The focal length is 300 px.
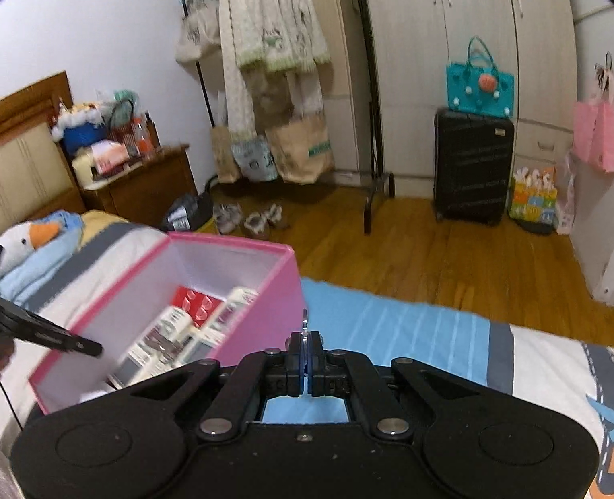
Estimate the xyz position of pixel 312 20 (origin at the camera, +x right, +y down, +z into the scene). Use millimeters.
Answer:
(30, -1109, 1134)

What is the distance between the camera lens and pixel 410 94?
1.22 m

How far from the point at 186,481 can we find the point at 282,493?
0.056ft

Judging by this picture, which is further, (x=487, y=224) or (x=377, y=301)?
(x=487, y=224)

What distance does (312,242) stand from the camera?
1314 millimetres

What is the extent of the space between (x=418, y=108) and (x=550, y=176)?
753mm

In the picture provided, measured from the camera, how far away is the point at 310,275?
3.710ft

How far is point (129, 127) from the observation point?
1.10 metres

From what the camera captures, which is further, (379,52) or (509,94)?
(379,52)

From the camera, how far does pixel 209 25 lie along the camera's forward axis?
1.15 metres

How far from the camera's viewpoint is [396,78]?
1201 millimetres

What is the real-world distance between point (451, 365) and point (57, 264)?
0.89 metres

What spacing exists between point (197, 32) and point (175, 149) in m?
0.75

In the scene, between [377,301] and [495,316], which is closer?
[377,301]

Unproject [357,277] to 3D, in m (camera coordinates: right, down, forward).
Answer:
(0.186, 0.101, 1.085)

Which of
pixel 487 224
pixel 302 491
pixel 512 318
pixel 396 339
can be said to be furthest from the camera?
pixel 487 224

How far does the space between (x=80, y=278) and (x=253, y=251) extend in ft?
1.67

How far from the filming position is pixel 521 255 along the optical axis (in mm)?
1050

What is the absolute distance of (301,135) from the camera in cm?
135.4

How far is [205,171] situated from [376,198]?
1.01 meters

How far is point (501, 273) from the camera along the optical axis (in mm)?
983

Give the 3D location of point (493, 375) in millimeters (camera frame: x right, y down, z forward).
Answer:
(199, 129, 252)

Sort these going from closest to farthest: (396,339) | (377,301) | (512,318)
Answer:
1. (396,339)
2. (377,301)
3. (512,318)
